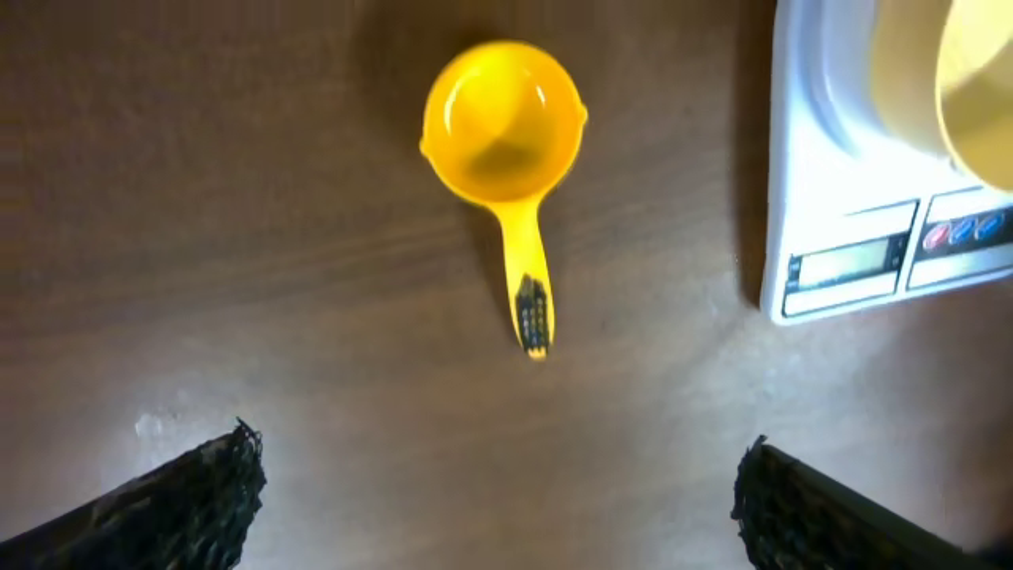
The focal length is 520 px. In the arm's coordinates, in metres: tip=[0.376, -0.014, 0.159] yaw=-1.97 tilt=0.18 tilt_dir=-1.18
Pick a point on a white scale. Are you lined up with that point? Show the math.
White scale: at (891, 228)
Spot straight below the gripper: (461, 244)
Error right in the picture ~ 0.219 m
Error up in the picture ~ 0.009 m
Picture right, in the arm's axes = (cos(yaw), sin(yaw)) = (cos(-1.97), sin(-1.97)) = (-0.389, -0.921)
Picture up, in the arm's axes = (-sin(yaw), cos(yaw)) = (0.921, -0.389)
Move = error right * picture right + error up * picture up = 0.219 * (-0.389, -0.921) + 0.009 * (0.921, -0.389) = (-0.077, -0.205) m
Goal = tip + move = (0.376, -0.014) + (-0.077, -0.205) = (0.299, -0.219) m
Distance to move = sqrt((-0.077)**2 + (-0.205)**2) = 0.219 m
Lined up (within 0.02 m)? 0.219 >= 0.02, so no
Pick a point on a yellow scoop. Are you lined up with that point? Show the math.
Yellow scoop: at (504, 121)
Spot straight below the gripper: (461, 244)
Error right in the picture ~ 0.020 m
Error up in the picture ~ 0.058 m
Picture right, in the arm's axes = (cos(yaw), sin(yaw)) = (cos(-1.97), sin(-1.97)) = (-0.389, -0.921)
Picture up, in the arm's axes = (-sin(yaw), cos(yaw)) = (0.921, -0.389)
Move = error right * picture right + error up * picture up = 0.020 * (-0.389, -0.921) + 0.058 * (0.921, -0.389) = (0.046, -0.041) m
Goal = tip + move = (0.376, -0.014) + (0.046, -0.041) = (0.422, -0.055) m
Distance to move = sqrt(0.046**2 + (-0.041)**2) = 0.062 m
Lined up (within 0.02 m)? 0.062 >= 0.02, so no
